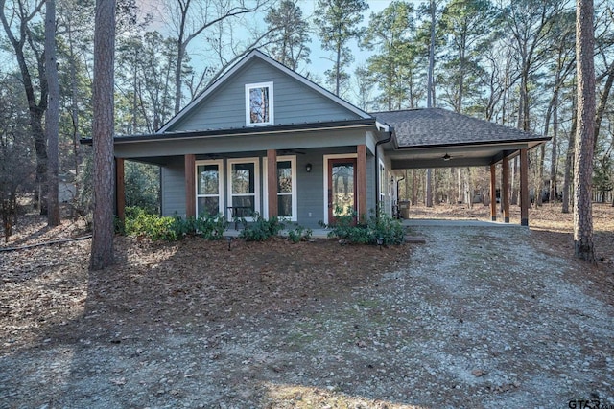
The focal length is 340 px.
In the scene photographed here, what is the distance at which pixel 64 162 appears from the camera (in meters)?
19.2

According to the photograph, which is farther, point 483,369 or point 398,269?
point 398,269

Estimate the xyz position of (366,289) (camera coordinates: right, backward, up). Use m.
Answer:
(0.93, -5.45, -1.35)

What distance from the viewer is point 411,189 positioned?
34.0 m

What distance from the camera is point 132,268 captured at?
262 inches

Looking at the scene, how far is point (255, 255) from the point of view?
7.35 meters

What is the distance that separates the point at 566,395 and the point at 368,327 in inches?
74.9

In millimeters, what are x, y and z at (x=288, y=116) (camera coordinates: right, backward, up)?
(-587, -10805, 2769)

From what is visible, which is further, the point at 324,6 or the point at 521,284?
the point at 324,6

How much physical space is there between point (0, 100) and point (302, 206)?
11368mm

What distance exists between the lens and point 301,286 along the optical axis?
562 cm

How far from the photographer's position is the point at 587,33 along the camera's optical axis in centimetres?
696

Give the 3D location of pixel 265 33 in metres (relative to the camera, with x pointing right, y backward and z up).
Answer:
(-2.52, -20.81, 10.38)

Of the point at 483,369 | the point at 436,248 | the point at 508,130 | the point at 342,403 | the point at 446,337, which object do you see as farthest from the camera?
the point at 508,130

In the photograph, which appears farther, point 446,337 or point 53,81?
point 53,81

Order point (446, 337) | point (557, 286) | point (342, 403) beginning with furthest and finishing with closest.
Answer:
point (557, 286), point (446, 337), point (342, 403)

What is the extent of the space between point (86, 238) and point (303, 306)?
25.8 ft

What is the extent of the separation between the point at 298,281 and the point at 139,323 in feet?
8.21

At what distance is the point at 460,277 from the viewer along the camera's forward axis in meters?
6.01

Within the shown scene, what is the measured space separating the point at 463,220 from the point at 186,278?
37.3 ft

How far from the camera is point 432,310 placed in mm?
4613

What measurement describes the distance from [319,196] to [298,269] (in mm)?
4597

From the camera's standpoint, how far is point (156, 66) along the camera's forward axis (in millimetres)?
24234
